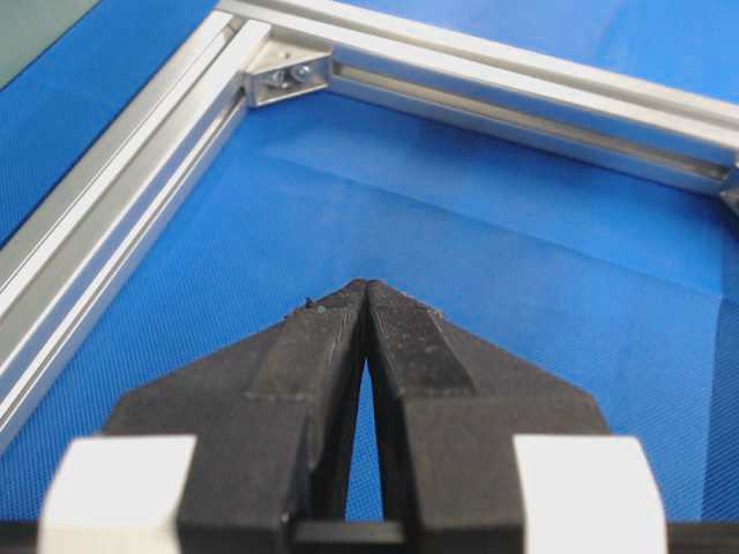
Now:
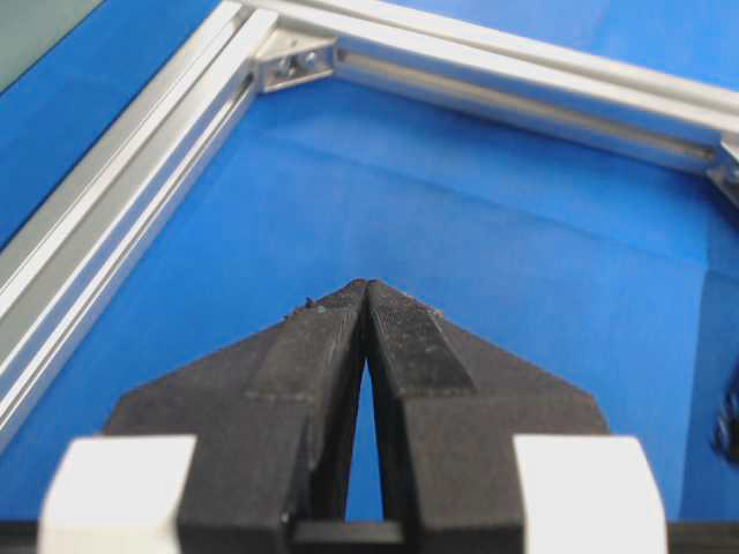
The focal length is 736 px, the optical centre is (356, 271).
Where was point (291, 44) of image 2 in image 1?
[284, 56]
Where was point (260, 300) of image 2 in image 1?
[245, 326]
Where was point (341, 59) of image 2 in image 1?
[337, 72]
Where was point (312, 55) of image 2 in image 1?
[306, 68]
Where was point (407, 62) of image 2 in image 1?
[405, 76]
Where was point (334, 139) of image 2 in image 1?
[328, 155]
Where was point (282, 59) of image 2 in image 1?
[275, 72]
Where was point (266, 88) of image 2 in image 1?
[258, 102]
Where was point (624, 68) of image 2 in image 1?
[632, 84]
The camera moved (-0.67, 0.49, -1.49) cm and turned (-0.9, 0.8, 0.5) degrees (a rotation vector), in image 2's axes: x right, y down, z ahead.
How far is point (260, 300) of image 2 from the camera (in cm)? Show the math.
Same point in image 1: (245, 326)
Lens distortion: small
Corrected for the turn = (245, 326) rotated by (0.9, -0.8, -0.5) degrees = (235, 316)
Parallax in x = 235 - 260 = -25 px
Pixels from centre = 235 - 356 = -121 px
Depth = (focal length * move right - pixels from centre * move ahead) / parallax = (736 * (-0.67) - (-121) * (-1.49)) / (-25) = (-493.12 - 180.29) / (-25) = -673.41 / (-25) = 26.9 cm
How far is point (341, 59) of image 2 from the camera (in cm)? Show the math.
Same point in image 1: (337, 72)
Lens distortion: small
Corrected for the turn = (337, 72) rotated by (0.9, -0.8, -0.5) degrees = (325, 60)
Parallax in x = 325 - 341 = -16 px
Pixels from centre = 325 - 356 = -31 px
Depth = (focal length * move right - pixels from centre * move ahead) / parallax = (736 * (-0.67) - (-31) * (-1.49)) / (-16) = (-493.12 - 46.19) / (-16) = -539.31 / (-16) = 33.7 cm
